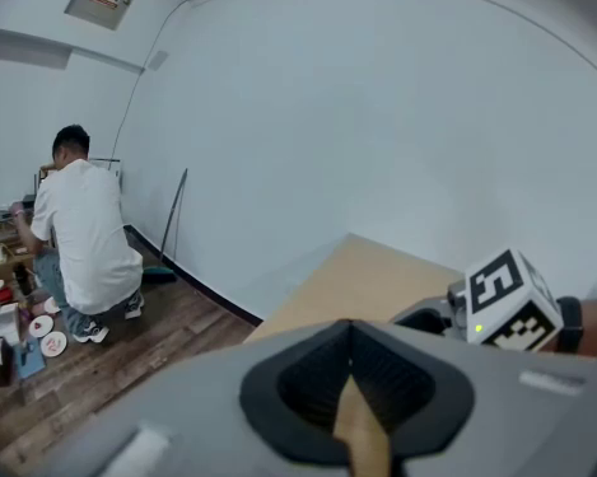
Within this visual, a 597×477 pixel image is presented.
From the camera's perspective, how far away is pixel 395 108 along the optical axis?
0.569 meters

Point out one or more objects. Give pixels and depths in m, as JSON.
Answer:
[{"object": "white wall", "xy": [411, 134], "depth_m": 0.565}]

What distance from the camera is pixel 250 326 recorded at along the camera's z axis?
119.9cm

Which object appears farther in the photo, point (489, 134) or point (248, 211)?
point (248, 211)

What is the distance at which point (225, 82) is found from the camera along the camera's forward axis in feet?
2.847

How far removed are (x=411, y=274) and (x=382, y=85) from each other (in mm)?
713

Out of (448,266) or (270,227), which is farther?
(270,227)

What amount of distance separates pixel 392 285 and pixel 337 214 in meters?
0.406

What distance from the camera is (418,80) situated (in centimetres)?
50.2

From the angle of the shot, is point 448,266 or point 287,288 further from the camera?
point 287,288

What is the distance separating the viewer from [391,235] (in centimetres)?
67.5

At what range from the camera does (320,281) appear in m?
0.387

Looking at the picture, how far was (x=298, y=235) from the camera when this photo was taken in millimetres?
851

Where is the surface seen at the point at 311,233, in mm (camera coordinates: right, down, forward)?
(54, -22, 821)

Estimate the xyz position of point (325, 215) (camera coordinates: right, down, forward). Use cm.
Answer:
(10.8, -9.4, 77.7)

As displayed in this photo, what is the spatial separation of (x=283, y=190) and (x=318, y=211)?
19.1cm

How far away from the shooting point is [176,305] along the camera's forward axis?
1.252 meters

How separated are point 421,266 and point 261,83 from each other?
107.2 cm
